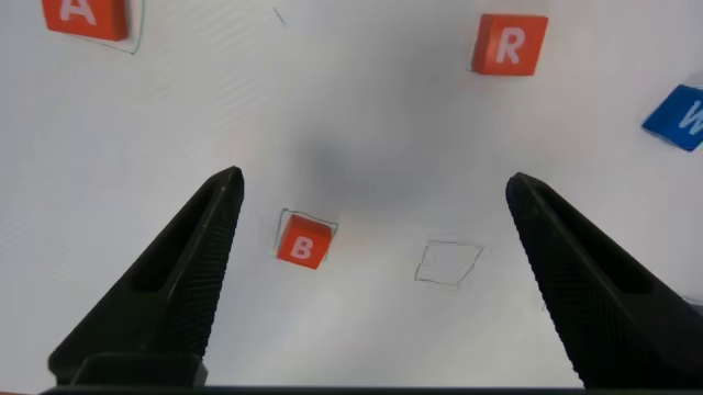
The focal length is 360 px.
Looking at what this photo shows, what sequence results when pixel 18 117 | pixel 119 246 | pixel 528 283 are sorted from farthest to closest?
1. pixel 528 283
2. pixel 119 246
3. pixel 18 117

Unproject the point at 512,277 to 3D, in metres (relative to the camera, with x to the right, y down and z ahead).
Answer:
(0.134, 0.065, 0.283)

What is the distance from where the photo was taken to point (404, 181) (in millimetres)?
235

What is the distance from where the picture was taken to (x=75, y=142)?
0.688 feet

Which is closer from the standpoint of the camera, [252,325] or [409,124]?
[409,124]

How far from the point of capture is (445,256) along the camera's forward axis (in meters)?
0.268

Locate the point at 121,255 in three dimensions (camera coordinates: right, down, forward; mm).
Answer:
(-159, 42, 251)

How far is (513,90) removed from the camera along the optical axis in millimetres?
209

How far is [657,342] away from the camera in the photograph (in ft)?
0.214

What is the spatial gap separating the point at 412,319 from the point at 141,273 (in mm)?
259

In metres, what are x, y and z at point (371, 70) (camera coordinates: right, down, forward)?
(0.015, -0.071, 0.199)

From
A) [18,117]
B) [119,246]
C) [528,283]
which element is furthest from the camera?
[528,283]

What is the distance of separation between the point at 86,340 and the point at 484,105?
0.703ft

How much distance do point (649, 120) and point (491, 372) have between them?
0.842ft

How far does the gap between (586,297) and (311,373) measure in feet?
0.966

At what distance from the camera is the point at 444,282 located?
0.281 meters

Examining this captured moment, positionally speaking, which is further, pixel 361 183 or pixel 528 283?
pixel 528 283

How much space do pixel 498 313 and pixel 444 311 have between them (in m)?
0.049

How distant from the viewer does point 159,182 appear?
226 mm

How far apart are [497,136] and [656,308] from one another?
0.166 m

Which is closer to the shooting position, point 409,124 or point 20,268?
point 409,124

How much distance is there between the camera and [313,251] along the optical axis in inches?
9.47

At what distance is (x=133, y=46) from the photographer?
18.7 cm
